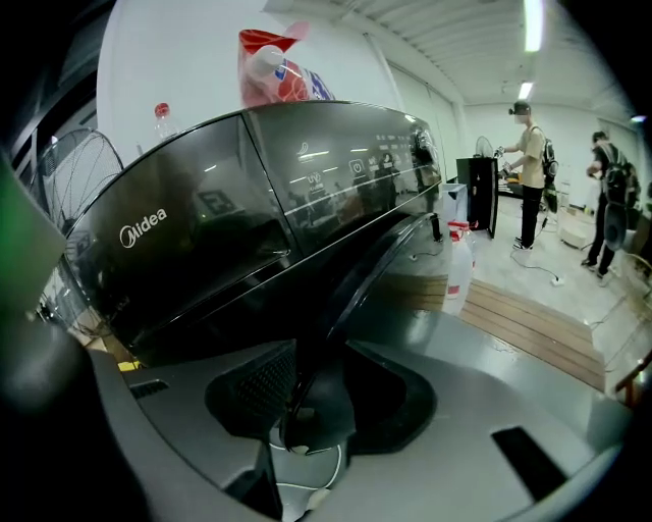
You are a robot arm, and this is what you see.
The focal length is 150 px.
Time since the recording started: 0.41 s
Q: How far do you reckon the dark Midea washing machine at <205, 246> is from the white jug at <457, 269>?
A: That's roughly 919 millimetres.
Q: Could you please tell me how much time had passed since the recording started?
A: 0.41 s had passed since the recording started.
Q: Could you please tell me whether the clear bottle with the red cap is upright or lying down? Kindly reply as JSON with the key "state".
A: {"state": "upright"}
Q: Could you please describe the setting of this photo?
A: It is an indoor room with white walls, a pale floor and bright ceiling lights.
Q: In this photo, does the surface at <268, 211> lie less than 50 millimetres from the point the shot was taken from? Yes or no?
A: No
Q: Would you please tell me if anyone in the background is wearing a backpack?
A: Yes, someone is.
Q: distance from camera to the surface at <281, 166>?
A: The depth is 105 millimetres.
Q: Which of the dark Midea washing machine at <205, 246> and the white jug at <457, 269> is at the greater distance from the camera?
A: the white jug
